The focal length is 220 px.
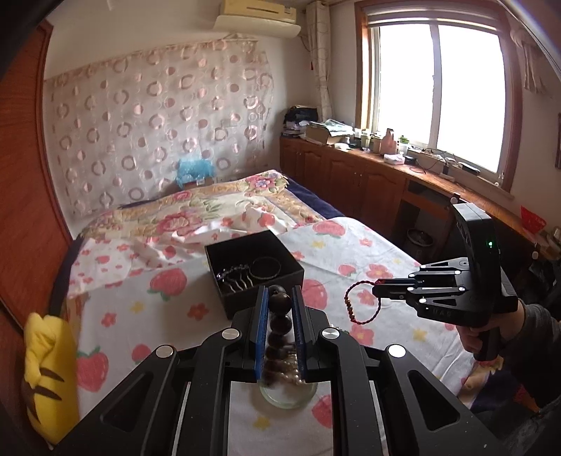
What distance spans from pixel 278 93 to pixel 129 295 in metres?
2.334

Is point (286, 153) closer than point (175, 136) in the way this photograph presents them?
No

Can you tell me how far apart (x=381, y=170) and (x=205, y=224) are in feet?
3.903

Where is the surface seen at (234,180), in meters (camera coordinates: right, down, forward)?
(-0.485, -0.611, 2.176)

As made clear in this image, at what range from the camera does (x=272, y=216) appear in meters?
0.909

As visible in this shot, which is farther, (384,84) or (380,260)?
(384,84)

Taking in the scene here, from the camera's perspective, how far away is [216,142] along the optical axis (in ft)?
6.309

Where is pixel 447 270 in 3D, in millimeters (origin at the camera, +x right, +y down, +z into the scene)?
(214, 41, 213)

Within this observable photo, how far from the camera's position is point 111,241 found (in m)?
0.863

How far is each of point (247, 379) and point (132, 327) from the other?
323 mm

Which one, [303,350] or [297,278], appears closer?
[303,350]

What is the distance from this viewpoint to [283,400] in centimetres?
20.3

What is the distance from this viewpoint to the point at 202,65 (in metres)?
1.415

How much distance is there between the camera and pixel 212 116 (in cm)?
176.5

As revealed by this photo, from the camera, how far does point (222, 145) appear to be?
77.26 inches

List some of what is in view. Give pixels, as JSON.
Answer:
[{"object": "yellow plush toy", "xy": [49, 371]}, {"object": "brown wooden bead bracelet", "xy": [279, 317]}]

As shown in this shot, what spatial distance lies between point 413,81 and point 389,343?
2.018 m

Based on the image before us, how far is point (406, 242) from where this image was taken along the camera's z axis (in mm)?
1493
